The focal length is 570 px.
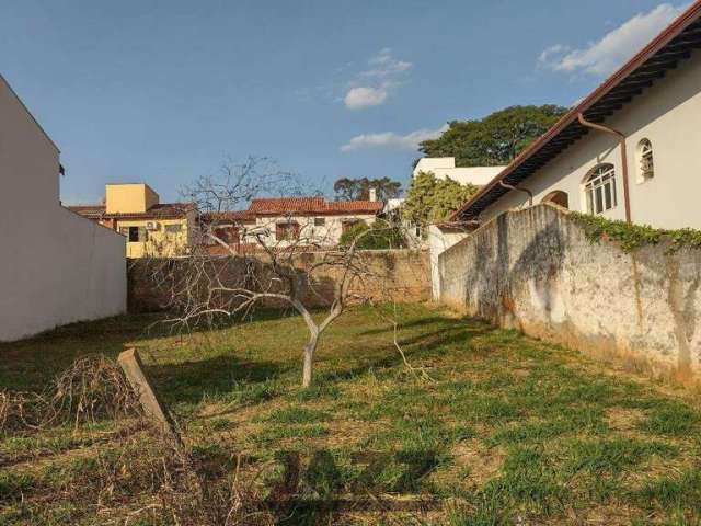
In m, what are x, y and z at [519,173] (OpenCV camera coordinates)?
(4.25, -2.24, 14.35)

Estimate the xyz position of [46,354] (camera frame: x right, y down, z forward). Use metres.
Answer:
(-5.63, 1.69, 10.59)

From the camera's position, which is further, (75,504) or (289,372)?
(289,372)

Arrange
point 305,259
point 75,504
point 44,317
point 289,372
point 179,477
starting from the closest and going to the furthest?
point 179,477, point 75,504, point 289,372, point 44,317, point 305,259

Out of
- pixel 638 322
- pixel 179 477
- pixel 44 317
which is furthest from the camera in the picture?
pixel 44 317

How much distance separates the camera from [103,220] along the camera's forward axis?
36219 millimetres

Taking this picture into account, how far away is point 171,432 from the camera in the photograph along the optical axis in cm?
331

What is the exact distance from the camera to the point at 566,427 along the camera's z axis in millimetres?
4824

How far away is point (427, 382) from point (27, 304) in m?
10.6

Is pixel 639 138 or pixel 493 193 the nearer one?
pixel 639 138

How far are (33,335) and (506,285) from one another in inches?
430

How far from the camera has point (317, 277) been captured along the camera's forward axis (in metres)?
21.6

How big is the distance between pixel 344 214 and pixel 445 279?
13.8 metres

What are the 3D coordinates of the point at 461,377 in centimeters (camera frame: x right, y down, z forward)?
(144, 148, 739)

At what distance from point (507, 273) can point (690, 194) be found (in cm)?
441

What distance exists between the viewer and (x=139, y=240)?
119 ft

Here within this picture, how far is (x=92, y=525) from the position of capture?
10.5ft

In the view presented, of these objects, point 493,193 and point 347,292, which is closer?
point 347,292

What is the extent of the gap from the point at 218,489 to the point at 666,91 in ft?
28.5

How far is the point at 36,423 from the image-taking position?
5.65 m

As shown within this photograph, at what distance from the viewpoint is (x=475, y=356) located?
9016 mm

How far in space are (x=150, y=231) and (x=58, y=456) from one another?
31.2m

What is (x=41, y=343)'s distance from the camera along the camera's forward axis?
40.4 ft
